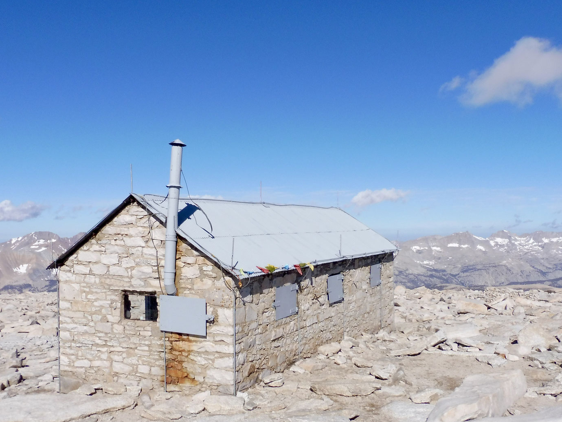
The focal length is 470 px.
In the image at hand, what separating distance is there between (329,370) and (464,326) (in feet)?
22.6

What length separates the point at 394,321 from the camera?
2057 cm

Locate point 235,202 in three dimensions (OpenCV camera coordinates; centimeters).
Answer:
(-162, -25, 1658)

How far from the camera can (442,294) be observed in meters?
29.6

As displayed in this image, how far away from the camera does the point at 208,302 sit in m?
11.7

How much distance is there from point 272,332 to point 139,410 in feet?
13.2

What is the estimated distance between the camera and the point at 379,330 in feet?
62.1

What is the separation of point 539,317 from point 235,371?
1656 centimetres

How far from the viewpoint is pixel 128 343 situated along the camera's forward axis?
40.4 feet

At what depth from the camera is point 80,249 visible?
12.8 m

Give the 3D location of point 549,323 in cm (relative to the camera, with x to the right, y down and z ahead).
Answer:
(1114, 476, 1991)

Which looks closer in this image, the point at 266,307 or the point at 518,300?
the point at 266,307

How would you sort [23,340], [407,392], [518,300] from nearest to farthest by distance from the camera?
[407,392], [23,340], [518,300]

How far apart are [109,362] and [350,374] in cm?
673

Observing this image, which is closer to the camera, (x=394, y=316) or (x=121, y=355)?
(x=121, y=355)

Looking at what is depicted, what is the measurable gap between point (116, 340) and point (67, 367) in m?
1.84

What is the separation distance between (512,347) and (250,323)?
915 cm

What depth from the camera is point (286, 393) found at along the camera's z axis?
11.8 m

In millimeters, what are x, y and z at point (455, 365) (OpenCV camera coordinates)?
(5285, 4723, 14282)

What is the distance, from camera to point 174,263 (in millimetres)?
11784

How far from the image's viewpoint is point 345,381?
12093mm

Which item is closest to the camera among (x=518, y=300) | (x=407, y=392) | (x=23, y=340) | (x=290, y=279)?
(x=407, y=392)
